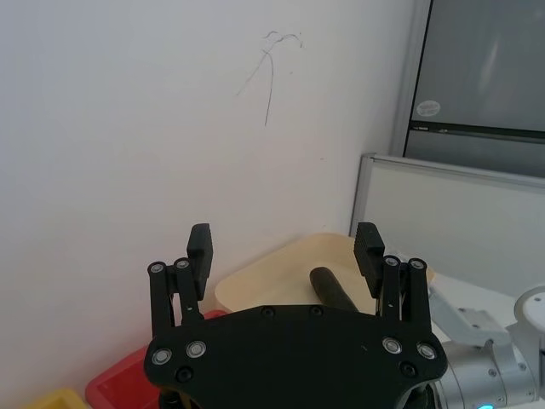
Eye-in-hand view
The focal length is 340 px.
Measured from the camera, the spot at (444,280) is 75.0 centimetres away.
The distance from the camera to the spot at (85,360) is 36.2 centimetres.
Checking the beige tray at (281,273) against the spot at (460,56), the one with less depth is the beige tray at (281,273).
